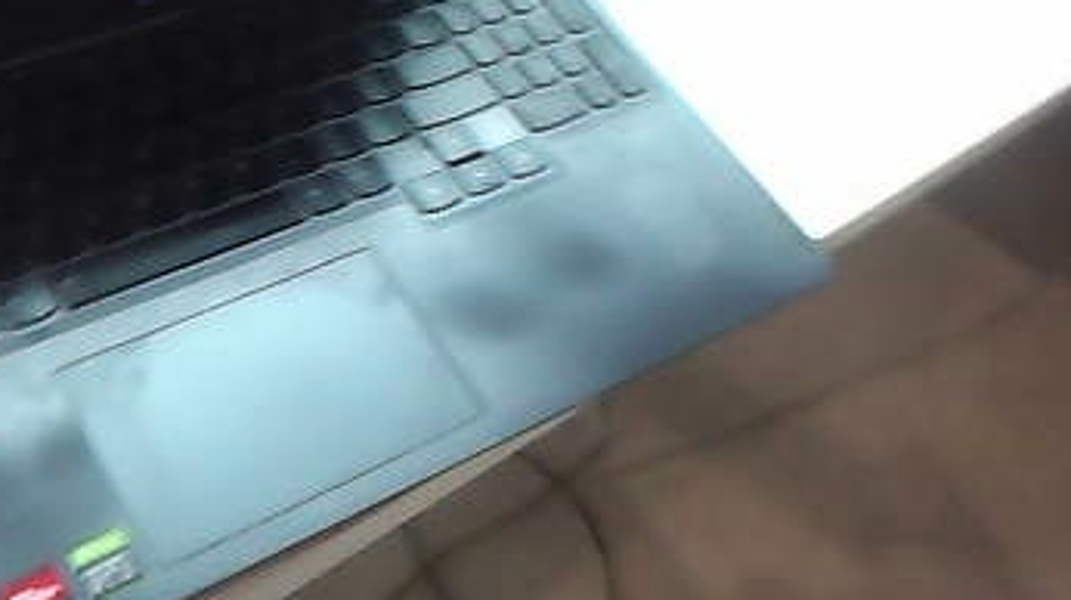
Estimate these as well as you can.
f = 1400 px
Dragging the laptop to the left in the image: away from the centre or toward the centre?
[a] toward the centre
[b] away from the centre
b
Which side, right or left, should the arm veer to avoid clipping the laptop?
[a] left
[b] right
b
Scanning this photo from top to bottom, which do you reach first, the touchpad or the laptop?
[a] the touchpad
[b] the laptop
b
